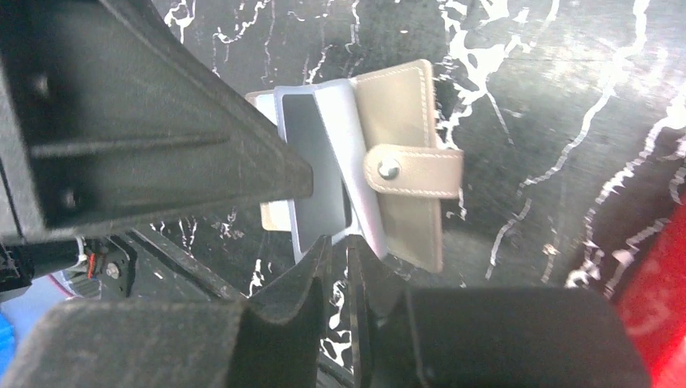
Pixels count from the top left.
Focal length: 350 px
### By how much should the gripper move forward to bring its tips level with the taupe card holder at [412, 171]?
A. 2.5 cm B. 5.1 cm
A

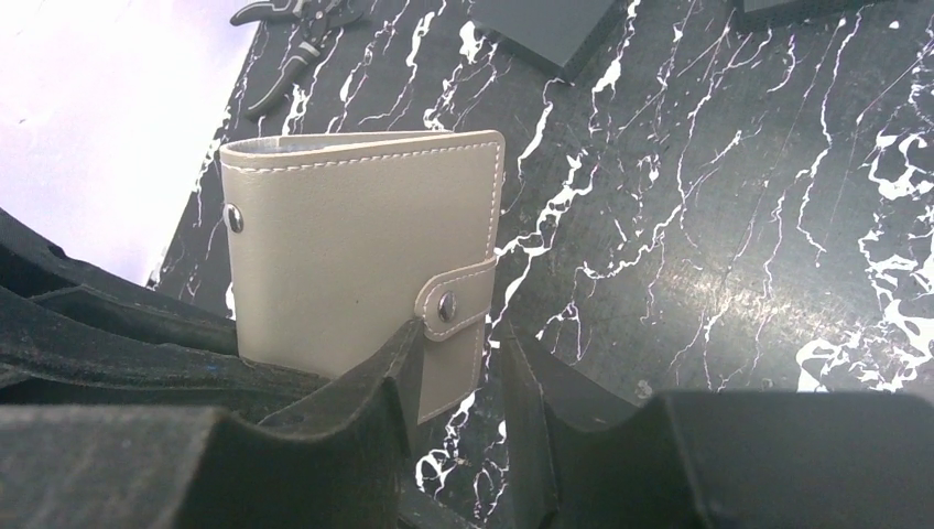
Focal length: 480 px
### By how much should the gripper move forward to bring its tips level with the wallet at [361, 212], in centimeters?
0.8 cm

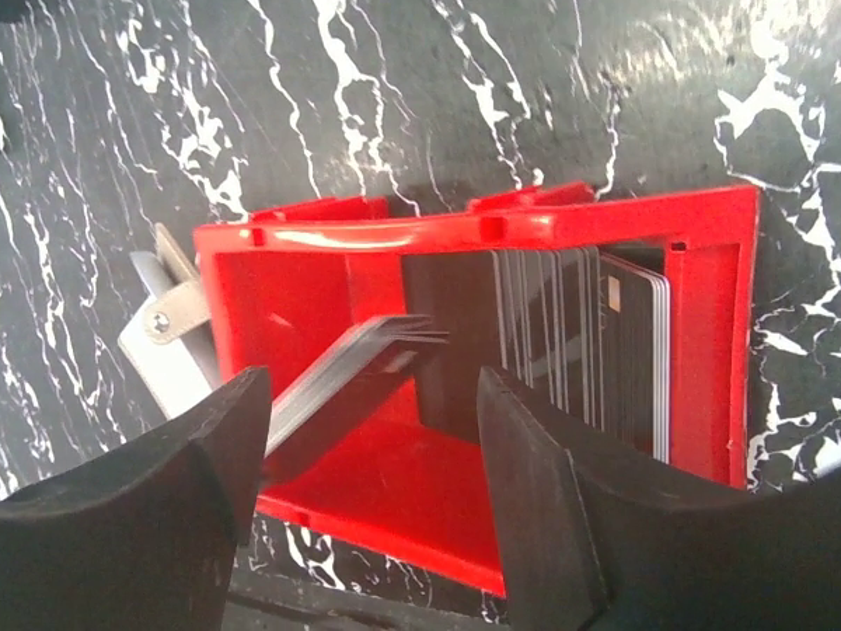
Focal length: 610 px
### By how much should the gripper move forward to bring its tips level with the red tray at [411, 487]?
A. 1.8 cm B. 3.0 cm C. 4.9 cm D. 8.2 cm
A

